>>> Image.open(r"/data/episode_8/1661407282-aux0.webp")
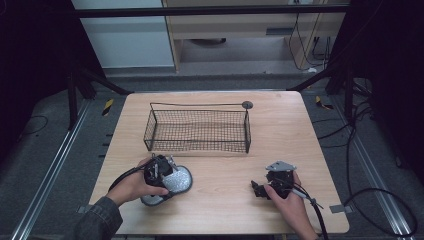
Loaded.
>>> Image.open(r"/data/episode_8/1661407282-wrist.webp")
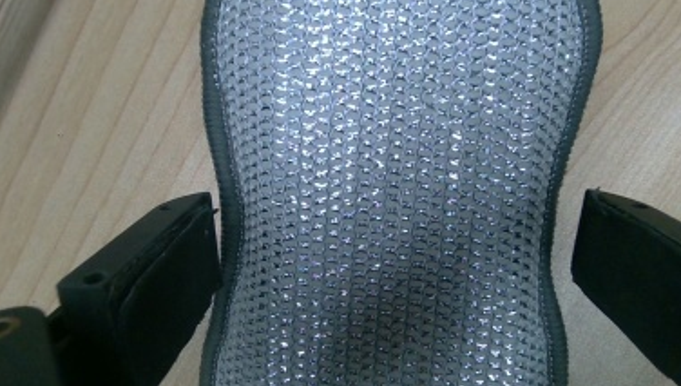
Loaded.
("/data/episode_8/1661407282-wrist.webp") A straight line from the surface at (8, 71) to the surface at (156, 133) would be 4.7 cm long.
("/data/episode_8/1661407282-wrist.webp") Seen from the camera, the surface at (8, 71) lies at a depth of 11.6 cm.
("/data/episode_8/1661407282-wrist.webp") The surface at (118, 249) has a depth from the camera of 6.7 cm.
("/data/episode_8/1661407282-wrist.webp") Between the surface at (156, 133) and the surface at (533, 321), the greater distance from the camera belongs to the surface at (156, 133).
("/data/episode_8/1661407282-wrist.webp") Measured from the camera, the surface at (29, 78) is 11.6 cm away.
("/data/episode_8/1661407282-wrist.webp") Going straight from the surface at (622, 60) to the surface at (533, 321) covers 8.0 cm.
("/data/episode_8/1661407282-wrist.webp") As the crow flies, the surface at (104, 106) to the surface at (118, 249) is 6.8 cm.
